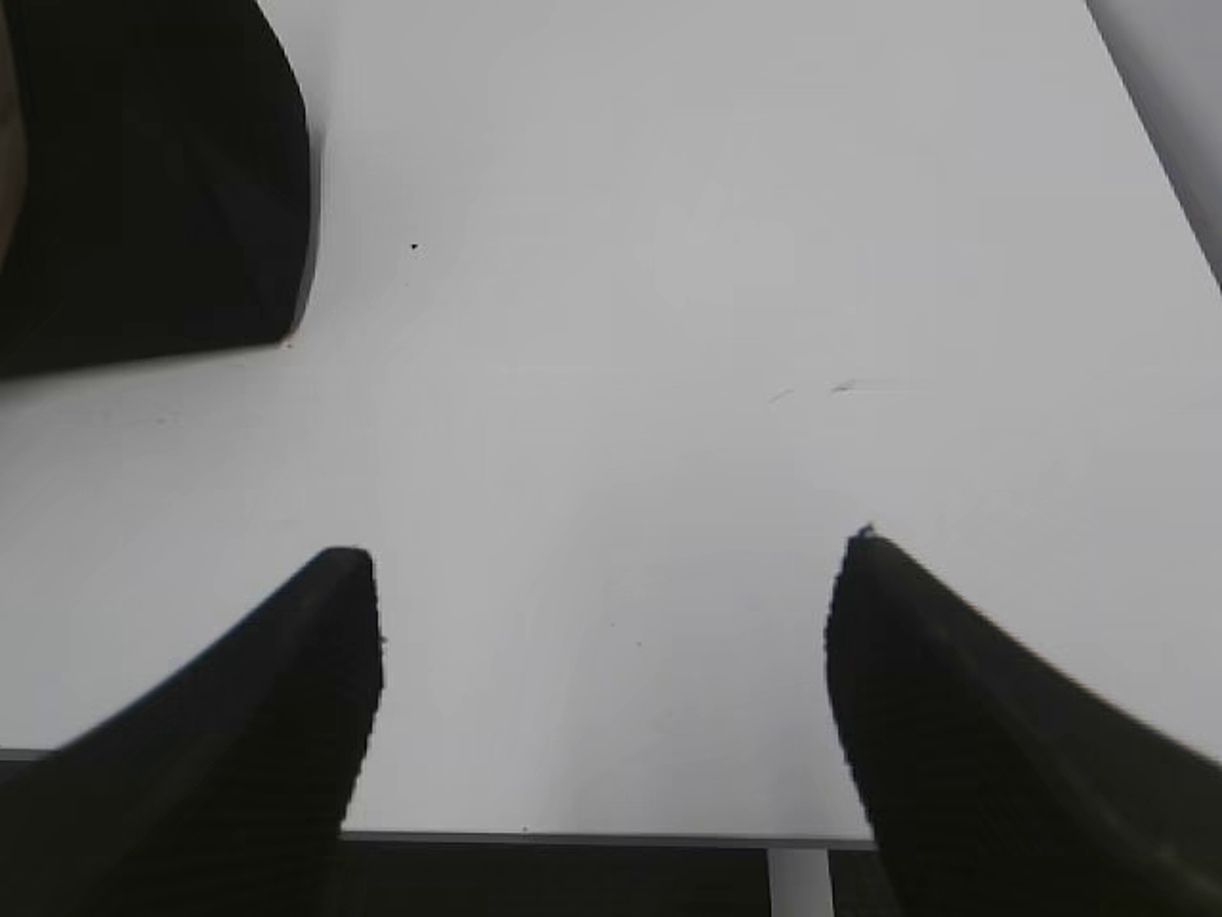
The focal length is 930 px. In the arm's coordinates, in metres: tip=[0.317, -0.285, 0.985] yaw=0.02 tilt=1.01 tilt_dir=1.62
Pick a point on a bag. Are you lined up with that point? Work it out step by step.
Bag: at (155, 191)
Going straight down, the gripper lands at: (623, 876)
Error right in the image ≈ -0.173 m
Error up in the image ≈ 0.231 m
Image right, in the arm's axes = (cos(yaw), sin(yaw)) = (cos(0.02), sin(0.02)) = (1.000, 0.020)
Image up, in the arm's axes = (-sin(yaw), cos(yaw)) = (-0.020, 1.000)
Move = error right × image right + error up × image up = -0.173 × (1.000, 0.020) + 0.231 × (-0.020, 1.000) = (-0.178, 0.228) m
Goal = tip + move = (0.317, -0.285) + (-0.178, 0.228) = (0.139, -0.057) m
Distance to move = √((-0.178)² + 0.228²) = 0.289 m
Lined up (within 0.02 m)? 0.289 ≥ 0.02, so no
